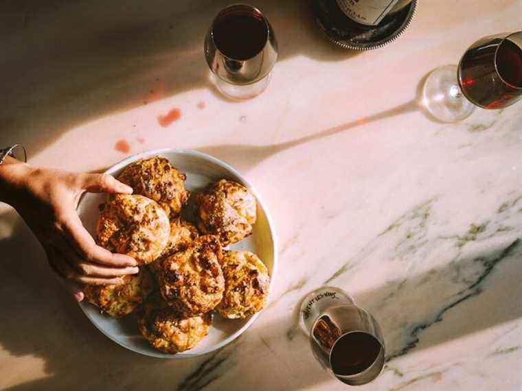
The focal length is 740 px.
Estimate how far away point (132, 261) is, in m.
0.825
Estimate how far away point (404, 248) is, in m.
0.967
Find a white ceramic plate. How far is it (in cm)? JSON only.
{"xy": [253, 243], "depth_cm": 92.5}
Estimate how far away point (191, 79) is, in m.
0.945
